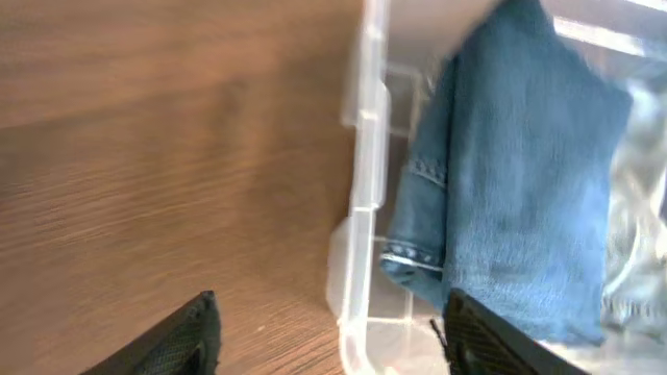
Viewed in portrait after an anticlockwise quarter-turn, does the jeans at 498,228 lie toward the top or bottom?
top

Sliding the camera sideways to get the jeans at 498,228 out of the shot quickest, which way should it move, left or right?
left

